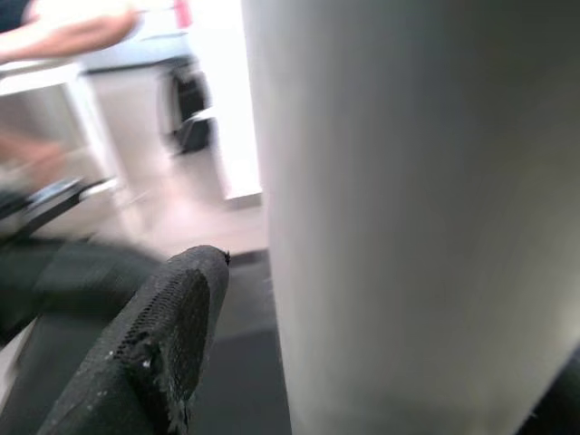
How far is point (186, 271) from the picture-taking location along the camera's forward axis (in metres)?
0.08

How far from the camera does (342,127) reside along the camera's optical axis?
42 mm

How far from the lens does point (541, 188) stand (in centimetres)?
4.5

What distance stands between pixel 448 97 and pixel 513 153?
0.44 inches

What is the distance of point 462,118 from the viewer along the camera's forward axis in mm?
40

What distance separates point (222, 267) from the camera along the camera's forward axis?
0.09 metres

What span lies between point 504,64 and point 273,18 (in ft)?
0.08

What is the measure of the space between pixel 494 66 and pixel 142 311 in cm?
6.5

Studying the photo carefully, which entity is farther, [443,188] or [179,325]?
[179,325]

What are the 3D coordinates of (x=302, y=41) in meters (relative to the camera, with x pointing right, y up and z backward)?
(0.001, 0.018, -0.037)

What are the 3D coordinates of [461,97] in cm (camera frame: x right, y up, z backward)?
(1.8, 1.3, -3.9)

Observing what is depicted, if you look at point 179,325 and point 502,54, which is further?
point 179,325

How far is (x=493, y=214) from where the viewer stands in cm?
4.7

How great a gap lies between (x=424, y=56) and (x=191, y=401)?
0.07 metres

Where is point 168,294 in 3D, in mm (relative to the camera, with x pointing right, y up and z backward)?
(-24, -15, -70)

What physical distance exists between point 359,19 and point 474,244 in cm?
3.2

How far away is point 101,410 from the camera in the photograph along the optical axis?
55 mm

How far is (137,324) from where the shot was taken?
6.4cm

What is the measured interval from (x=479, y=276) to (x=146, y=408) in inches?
2.26

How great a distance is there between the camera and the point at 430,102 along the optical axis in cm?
4.0
